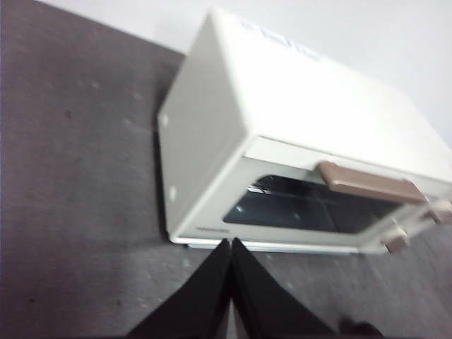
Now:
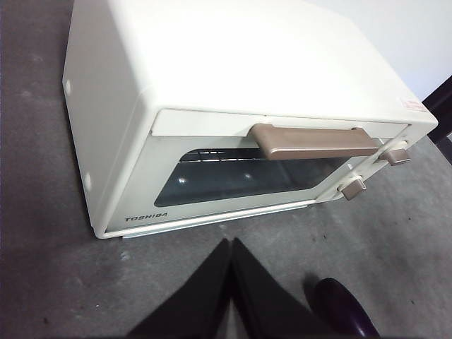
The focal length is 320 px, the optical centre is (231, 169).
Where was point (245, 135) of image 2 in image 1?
[311, 169]
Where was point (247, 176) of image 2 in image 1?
[296, 215]
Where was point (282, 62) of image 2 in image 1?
[346, 117]
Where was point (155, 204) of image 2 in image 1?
[224, 220]
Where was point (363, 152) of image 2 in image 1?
[411, 200]
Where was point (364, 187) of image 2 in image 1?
[408, 243]
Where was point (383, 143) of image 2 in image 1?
[429, 202]
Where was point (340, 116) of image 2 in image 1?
[392, 167]
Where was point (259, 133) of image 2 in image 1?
[325, 168]
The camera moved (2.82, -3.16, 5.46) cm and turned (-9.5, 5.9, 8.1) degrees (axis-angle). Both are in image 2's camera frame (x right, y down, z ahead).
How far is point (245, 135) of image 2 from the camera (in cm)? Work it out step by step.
Match in image 1: (311, 169)
Lens distortion: small
Corrected for the turn = (311, 169) rotated by (9.5, -5.9, -8.1) degrees = (273, 107)
Shift in x = 273 - 245 = 28 px
Pixels from centre = 273 - 231 = 42 px
Depth = (focal length * move right - pixels from centre * move ahead) / shift = (320 * 2.82 - 42 * 5.46) / 28 = (902.4 - 229.32) / 28 = 673.08 / 28 = 24.0 cm
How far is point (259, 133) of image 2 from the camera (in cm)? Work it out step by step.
Match in image 1: (325, 168)
Lens distortion: small
Corrected for the turn = (325, 168) rotated by (9.5, -5.9, -8.1) degrees = (287, 104)
Shift in y = 104 - 133 = -29 px
Pixels from centre = 104 - 169 = -65 px
Depth = (focal length * move down - pixels from centre * move ahead) / shift = (320 * (-3.16) - (-65) * 5.46) / (-29) = (-1011.2 - (-354.9)) / (-29) = -656.3 / (-29) = 22.6 cm
